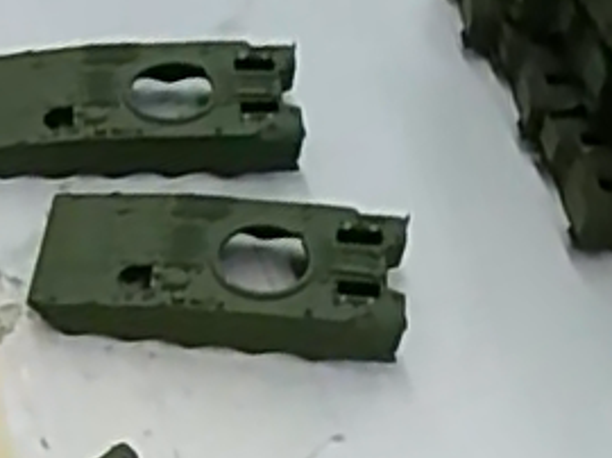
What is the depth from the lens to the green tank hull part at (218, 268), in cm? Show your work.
Opposite edges: (36, 258), (405, 299)
Real size parallel to the image plane ~ 10.8 cm
Size in the image = sqrt((405 - 36)**2 + (299 - 258)**2) = 371 px
Focal length ~ 1270 px
Depth = focal length * real size / size in the image = 1270 * 10.8 / 371 = 37.0 cm
